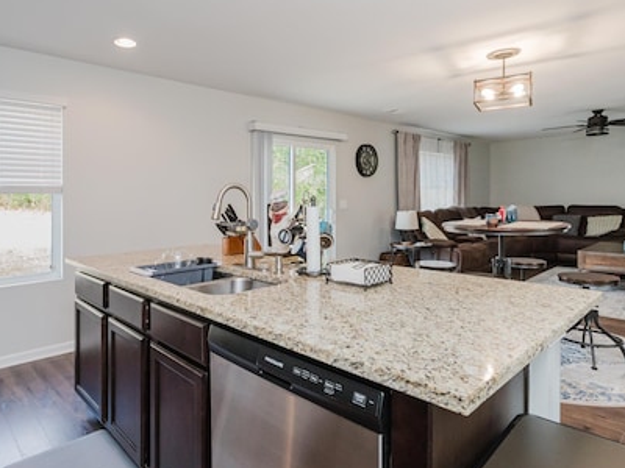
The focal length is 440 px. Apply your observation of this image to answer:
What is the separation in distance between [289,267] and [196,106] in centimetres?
268

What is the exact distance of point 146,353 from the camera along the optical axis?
185cm

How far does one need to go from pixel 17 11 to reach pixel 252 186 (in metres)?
2.86

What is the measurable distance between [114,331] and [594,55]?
13.7 feet

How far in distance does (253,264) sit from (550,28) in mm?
2632

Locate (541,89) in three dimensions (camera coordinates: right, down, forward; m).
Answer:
(2.46, -1.60, 4.99)

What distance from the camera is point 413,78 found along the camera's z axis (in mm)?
4341

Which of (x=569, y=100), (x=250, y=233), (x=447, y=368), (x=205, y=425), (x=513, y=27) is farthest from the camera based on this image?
(x=569, y=100)

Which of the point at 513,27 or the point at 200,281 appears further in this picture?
the point at 513,27

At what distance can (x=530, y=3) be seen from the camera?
2681 mm

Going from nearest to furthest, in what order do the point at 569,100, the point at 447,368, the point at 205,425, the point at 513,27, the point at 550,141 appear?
the point at 447,368 → the point at 205,425 → the point at 513,27 → the point at 569,100 → the point at 550,141

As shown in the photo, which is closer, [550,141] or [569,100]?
[569,100]

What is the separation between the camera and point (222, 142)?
179 inches

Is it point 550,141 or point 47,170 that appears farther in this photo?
point 550,141

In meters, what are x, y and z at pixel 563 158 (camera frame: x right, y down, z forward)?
(4.98, -1.58, 9.40)

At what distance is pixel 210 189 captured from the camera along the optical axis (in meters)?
4.46

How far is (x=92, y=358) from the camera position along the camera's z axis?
2345 mm

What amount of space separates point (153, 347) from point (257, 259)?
33.0 inches

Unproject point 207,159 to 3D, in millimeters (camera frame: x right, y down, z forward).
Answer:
(-1111, -779, 4402)

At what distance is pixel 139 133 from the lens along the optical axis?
3.81m

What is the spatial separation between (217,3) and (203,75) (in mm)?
1539

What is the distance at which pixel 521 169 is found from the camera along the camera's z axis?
9875mm

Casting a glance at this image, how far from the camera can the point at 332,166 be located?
19.7ft
